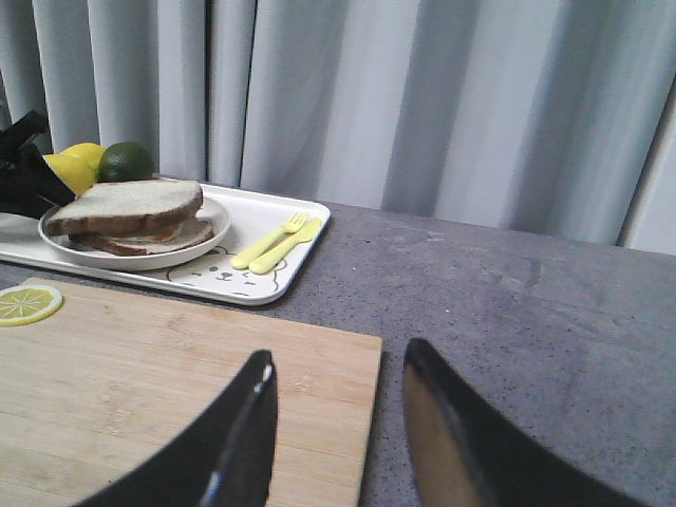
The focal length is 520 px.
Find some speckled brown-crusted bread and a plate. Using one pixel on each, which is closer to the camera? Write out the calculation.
Speckled brown-crusted bread: pixel (130, 206), depth ≈ 54.8 cm
Plate: pixel (212, 211), depth ≈ 66.5 cm
Comparison: 54.8 < 66.5
Answer: speckled brown-crusted bread
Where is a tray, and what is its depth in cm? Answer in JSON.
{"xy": [207, 277], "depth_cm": 53.1}
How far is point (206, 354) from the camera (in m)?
0.402
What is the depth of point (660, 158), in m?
0.666
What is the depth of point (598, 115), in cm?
69.7
